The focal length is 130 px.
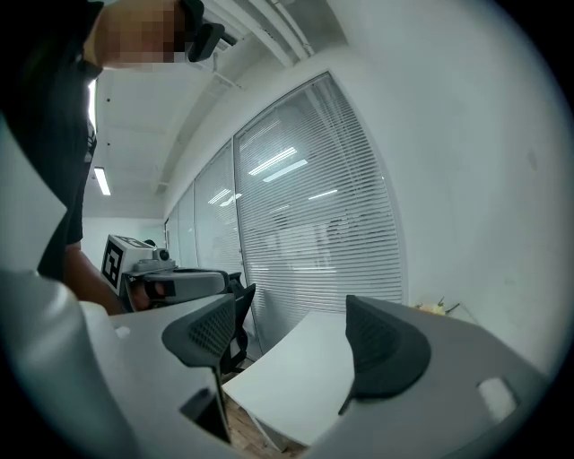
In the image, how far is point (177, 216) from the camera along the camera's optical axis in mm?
2531

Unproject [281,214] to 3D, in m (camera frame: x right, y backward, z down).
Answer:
(-0.038, -0.946, -0.095)

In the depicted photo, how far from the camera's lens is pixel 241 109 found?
1.277m

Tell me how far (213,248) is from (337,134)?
5.352 feet

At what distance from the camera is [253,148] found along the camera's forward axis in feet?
3.743

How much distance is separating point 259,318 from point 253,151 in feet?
4.954

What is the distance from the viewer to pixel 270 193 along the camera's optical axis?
1.005 metres

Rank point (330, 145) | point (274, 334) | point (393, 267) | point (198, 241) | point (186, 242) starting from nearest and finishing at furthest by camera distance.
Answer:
point (393, 267), point (330, 145), point (274, 334), point (198, 241), point (186, 242)

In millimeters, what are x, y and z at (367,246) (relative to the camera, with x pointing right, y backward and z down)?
(419, -641, 98)

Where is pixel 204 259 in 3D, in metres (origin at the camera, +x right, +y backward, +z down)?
(-1.095, -1.637, 0.421)

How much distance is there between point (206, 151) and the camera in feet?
5.607

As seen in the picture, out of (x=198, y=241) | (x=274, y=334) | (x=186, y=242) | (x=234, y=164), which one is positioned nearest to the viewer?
(x=274, y=334)

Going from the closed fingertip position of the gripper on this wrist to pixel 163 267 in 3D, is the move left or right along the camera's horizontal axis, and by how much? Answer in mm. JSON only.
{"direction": "left", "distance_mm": 162}

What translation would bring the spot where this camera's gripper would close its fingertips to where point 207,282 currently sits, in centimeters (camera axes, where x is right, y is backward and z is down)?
(-8.3, -3.0, 0.9)

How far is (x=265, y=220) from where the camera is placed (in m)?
1.028

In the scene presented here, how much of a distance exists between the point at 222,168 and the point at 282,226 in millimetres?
1086

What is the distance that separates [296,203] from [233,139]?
113.3 centimetres

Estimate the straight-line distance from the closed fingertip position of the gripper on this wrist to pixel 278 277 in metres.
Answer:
0.896

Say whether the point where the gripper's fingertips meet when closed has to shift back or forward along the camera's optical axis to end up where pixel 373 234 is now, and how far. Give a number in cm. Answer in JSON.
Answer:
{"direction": "forward", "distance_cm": 52.1}

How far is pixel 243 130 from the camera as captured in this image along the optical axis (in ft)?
4.011

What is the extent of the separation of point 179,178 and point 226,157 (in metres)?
2.073

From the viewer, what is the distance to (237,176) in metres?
1.246

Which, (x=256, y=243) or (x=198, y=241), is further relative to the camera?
(x=198, y=241)

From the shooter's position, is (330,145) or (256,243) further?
(256,243)

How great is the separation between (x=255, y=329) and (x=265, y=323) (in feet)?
0.563

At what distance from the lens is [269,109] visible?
1.033 m

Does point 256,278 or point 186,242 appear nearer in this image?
point 256,278
